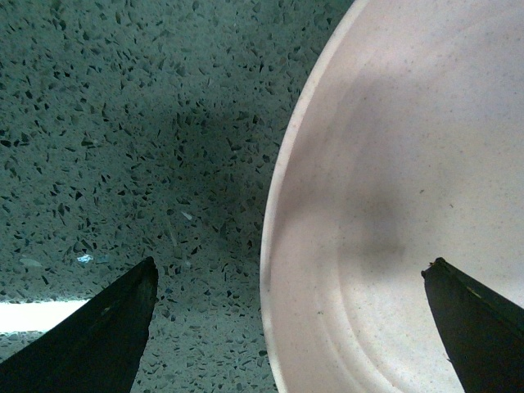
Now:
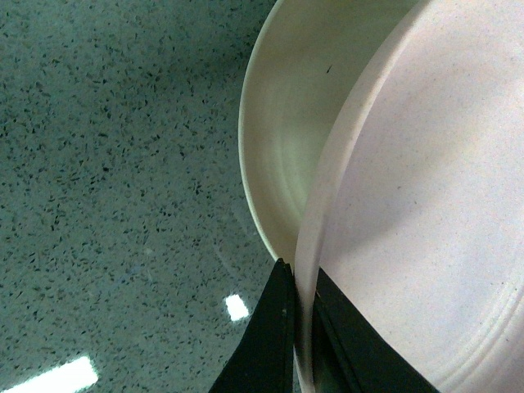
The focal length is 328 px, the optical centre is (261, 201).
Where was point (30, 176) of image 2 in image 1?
out of view
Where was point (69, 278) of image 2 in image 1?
out of view
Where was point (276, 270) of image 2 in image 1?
on the gripper
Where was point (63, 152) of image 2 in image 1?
out of view
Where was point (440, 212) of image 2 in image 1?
out of view
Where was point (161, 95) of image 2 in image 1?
out of view
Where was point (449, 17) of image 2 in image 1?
out of view
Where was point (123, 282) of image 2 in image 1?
out of view
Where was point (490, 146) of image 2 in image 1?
out of view
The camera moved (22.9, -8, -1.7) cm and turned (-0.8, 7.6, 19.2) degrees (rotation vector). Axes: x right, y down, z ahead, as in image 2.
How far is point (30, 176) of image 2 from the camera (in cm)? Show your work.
In image 1: out of view, so can't triangulate
Depth by eye ~ 15.7 cm
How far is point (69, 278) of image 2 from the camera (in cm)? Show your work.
In image 1: out of view, so can't triangulate
Depth by eye ~ 16.6 cm
